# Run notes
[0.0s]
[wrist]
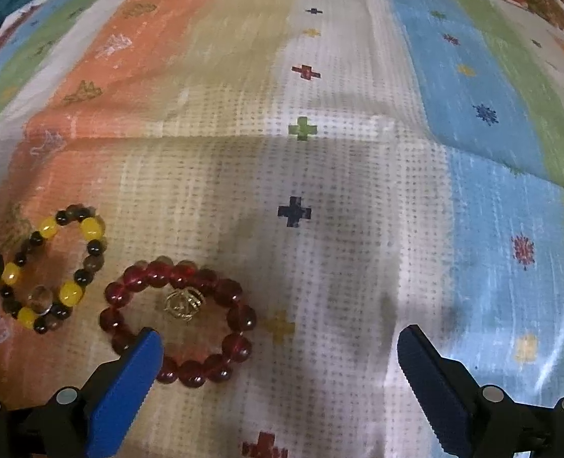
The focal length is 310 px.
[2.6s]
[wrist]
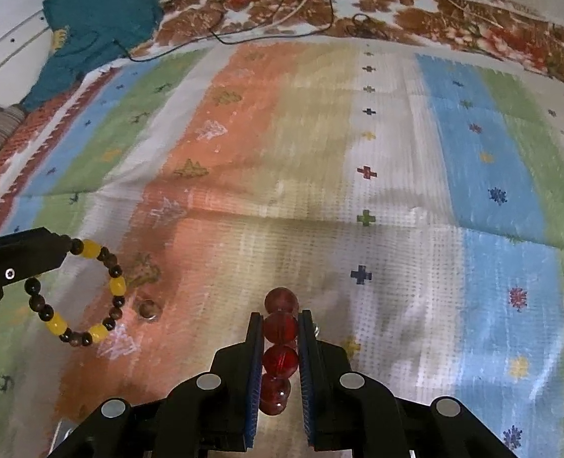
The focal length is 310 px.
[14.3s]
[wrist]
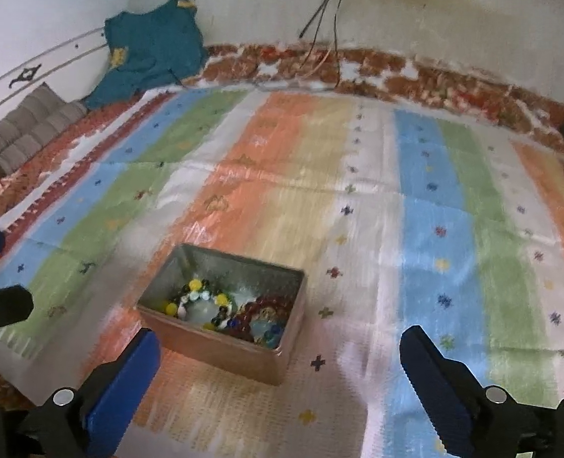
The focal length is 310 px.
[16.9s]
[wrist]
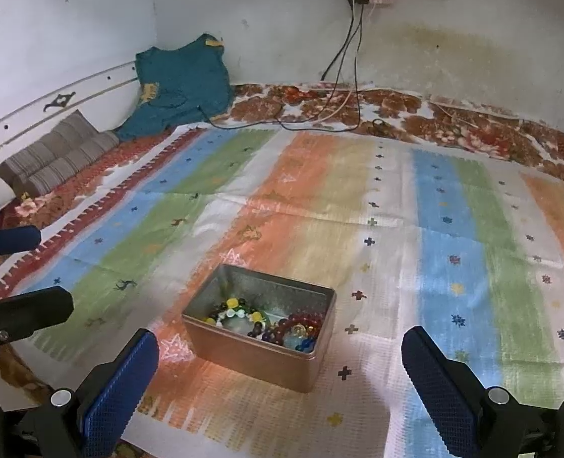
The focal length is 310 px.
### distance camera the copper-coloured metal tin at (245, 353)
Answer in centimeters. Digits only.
28.2

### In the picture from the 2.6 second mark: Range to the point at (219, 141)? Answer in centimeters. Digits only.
35.8

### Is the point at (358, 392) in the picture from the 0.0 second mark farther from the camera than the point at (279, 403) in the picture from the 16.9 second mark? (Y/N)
N

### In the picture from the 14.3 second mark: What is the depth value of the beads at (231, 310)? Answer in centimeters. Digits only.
32.8

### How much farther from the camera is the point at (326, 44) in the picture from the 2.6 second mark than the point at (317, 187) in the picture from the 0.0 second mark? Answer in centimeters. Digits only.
33.1

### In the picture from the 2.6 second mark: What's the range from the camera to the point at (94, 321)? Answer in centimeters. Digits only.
23.5

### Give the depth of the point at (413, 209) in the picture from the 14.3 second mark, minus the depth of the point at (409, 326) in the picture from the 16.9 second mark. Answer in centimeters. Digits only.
9.8

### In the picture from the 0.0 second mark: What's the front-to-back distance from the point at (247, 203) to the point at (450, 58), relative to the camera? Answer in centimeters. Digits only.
6.4

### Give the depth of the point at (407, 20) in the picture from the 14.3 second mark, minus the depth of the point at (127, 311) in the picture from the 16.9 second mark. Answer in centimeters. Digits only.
47.0

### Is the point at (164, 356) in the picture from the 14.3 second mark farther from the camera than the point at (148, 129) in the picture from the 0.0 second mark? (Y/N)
Y

